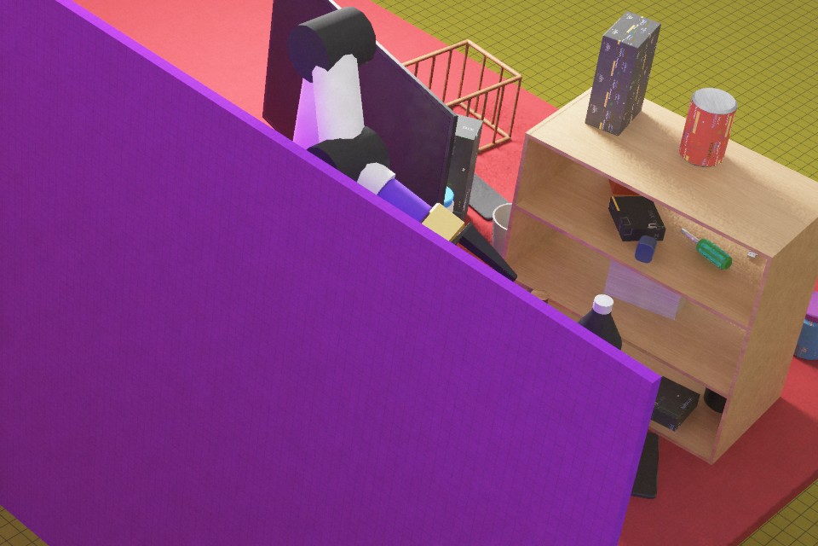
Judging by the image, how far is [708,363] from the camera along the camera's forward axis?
332.8cm

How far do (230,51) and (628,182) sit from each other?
4.129 feet

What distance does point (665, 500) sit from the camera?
3.274 meters

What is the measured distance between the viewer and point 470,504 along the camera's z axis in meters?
2.954

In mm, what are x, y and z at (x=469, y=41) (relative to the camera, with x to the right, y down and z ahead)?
(120, -463, 4043)

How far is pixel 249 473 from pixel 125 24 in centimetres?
128.7

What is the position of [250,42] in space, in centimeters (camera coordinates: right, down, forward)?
(-33.3, -48.3, 423.2)

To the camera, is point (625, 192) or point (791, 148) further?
point (791, 148)

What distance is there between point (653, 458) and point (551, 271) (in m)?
0.373

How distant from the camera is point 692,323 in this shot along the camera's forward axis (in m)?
3.408

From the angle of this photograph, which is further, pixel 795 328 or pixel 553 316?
pixel 795 328

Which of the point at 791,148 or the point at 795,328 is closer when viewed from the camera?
the point at 795,328

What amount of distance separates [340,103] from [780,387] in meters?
0.966

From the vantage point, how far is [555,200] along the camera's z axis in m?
3.396

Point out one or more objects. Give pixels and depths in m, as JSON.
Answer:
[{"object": "can", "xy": [707, 127], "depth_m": 3.221}, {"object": "screwdriver", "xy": [710, 251], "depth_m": 3.299}]

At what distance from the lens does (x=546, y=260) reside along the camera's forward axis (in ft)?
11.480

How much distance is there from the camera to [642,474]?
130.09 inches

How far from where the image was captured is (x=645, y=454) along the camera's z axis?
3.345 meters
